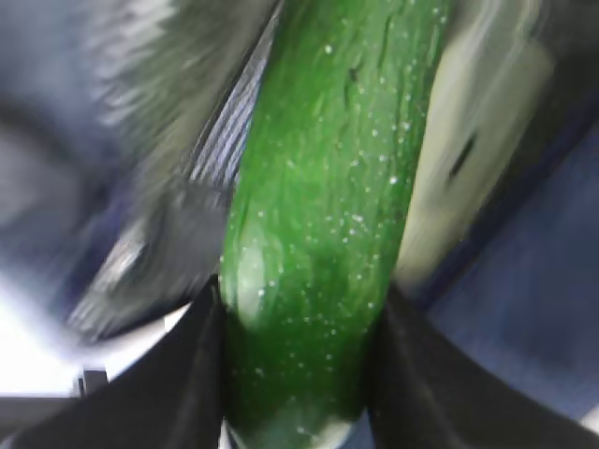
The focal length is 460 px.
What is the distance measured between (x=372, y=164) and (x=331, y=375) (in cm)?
4.2

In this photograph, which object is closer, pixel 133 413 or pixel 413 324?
pixel 133 413

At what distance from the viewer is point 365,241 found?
0.281 ft

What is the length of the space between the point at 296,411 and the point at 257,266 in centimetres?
3.1

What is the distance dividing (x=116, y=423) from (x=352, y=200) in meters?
0.050

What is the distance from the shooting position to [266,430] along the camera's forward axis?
94mm

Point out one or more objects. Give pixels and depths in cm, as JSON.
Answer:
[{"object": "cucumber", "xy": [332, 178], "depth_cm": 8.2}]

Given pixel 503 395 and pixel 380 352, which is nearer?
pixel 503 395

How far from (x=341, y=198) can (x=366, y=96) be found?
0.018m

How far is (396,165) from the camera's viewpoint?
8.4cm

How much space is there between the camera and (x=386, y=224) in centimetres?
8.6

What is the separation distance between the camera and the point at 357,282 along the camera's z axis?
8.7 cm

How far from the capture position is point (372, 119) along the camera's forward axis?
0.264 ft

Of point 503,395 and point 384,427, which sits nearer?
point 503,395

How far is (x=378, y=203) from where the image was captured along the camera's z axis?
3.33 inches

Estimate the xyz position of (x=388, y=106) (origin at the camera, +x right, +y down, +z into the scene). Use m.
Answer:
(0.015, -0.018, 0.081)

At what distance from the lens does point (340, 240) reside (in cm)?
8.5

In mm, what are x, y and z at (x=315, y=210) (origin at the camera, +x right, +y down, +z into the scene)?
(3, 0, 83)
